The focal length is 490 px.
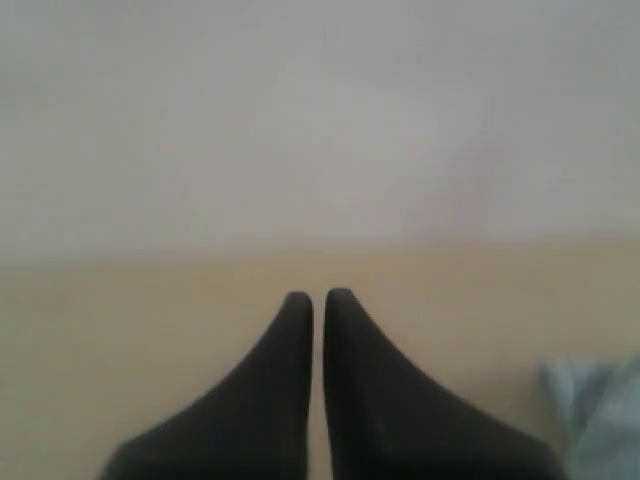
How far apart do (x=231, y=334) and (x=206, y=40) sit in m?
0.283

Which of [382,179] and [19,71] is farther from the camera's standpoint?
[382,179]

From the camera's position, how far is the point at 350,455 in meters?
0.068

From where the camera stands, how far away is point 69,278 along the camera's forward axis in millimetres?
569

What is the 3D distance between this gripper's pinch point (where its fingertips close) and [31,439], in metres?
0.396

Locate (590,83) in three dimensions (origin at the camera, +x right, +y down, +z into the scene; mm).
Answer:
(279, -138, 511)

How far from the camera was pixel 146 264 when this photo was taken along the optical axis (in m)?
0.590

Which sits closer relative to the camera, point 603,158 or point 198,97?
point 198,97

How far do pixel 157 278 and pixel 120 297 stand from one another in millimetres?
44

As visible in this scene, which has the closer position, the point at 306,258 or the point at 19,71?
the point at 19,71

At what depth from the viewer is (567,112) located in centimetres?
53.2

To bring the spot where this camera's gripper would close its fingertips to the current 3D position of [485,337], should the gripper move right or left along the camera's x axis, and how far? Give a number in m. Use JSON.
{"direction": "right", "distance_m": 0.161}

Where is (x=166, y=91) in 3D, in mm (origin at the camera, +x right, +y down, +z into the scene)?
(-149, -124, 486)

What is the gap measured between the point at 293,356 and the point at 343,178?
0.490 m

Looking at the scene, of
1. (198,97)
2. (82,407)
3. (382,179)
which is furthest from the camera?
(382,179)

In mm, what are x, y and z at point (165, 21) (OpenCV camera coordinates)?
(-138, -177, 448)

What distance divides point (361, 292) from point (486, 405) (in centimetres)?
17.1

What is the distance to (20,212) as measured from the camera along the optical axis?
1.864ft

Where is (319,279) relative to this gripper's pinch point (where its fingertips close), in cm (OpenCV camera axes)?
(0.0, 3.8, 43.9)

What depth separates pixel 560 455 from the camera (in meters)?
0.380

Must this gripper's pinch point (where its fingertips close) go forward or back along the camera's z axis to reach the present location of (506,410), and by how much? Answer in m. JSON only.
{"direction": "forward", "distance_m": 0.295}

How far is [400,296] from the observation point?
0.532m

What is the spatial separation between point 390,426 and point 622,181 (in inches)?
25.67

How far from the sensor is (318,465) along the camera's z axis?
0.378 m

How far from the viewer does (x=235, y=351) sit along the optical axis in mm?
474

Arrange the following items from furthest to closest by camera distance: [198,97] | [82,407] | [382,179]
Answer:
[382,179] → [198,97] → [82,407]

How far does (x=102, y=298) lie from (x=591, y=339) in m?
0.502
